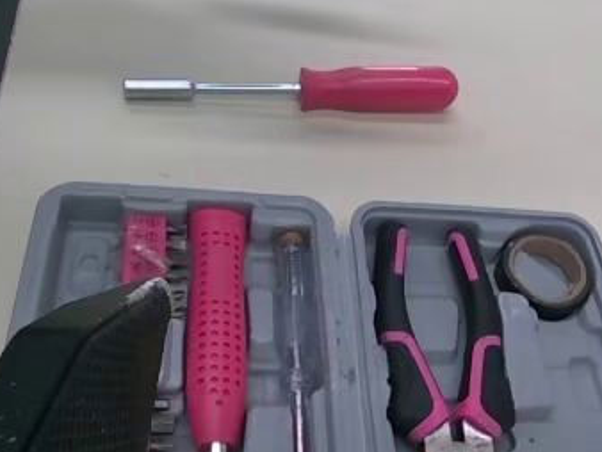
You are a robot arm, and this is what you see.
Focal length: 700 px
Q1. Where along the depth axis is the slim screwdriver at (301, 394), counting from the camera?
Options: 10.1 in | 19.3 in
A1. 10.1 in

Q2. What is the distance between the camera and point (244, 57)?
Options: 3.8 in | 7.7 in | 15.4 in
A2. 15.4 in

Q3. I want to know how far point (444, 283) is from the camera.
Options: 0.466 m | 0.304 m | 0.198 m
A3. 0.304 m

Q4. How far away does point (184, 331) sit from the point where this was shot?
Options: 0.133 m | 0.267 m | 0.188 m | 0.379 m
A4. 0.267 m

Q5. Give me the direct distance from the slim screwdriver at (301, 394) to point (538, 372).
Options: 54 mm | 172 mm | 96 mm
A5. 96 mm

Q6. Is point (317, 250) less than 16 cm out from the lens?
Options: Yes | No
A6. No

